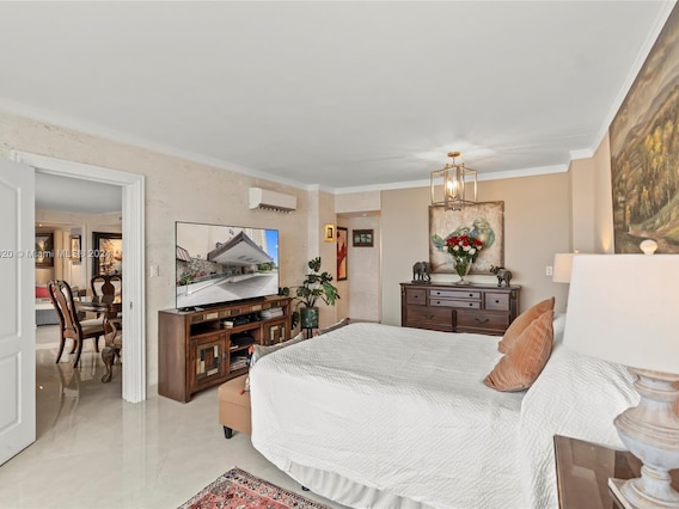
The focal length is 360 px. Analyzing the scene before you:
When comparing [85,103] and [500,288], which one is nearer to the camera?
[85,103]

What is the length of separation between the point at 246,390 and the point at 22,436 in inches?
63.4

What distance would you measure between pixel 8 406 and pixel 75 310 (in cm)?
216

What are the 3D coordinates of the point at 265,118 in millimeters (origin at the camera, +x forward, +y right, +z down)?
(2909, -592, -1096)

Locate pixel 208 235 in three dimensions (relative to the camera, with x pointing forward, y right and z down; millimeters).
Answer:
(3941, -1430, -203)

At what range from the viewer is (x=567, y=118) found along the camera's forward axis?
2874 mm

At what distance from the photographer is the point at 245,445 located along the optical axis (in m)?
2.59

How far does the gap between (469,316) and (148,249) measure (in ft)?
12.1

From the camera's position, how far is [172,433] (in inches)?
110

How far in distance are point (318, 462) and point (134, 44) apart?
7.94 ft

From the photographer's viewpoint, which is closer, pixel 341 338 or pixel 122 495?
pixel 122 495

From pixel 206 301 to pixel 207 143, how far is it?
1.62m

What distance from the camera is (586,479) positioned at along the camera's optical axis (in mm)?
1091

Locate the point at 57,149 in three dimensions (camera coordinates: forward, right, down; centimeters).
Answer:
(285, -223, -83)

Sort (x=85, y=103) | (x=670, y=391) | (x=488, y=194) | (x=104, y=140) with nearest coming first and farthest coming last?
(x=670, y=391)
(x=85, y=103)
(x=104, y=140)
(x=488, y=194)

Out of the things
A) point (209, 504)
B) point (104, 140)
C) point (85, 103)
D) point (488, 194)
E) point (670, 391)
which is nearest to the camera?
point (670, 391)

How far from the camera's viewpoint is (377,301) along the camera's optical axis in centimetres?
715

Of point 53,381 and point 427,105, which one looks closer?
point 427,105

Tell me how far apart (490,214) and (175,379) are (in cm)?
419

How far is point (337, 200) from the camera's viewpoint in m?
6.01

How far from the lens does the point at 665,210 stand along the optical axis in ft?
4.88

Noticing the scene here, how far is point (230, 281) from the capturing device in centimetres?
412

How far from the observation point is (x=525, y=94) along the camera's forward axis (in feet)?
8.08
